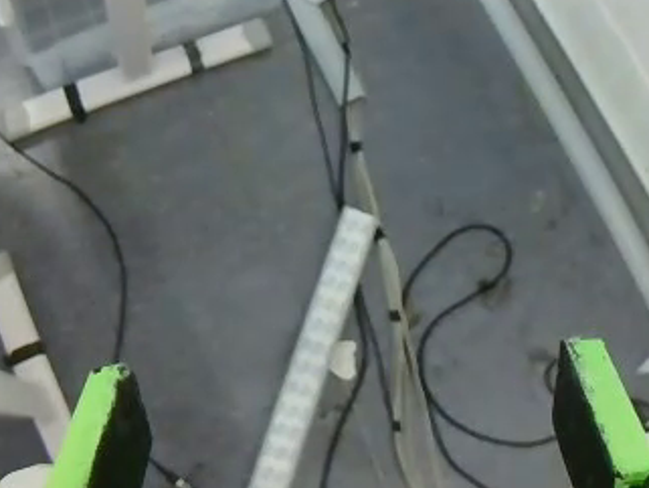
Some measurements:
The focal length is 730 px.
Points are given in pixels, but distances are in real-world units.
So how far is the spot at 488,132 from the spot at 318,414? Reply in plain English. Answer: Around 2.0 ft, point to point.
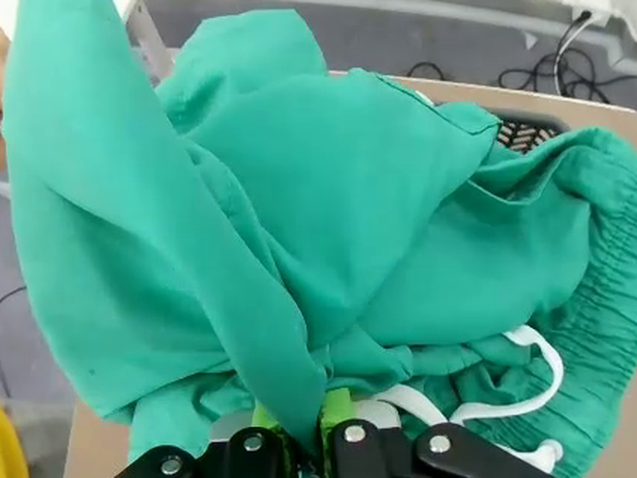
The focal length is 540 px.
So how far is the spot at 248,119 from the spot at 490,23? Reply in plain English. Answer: Around 5.8 ft, point to point.
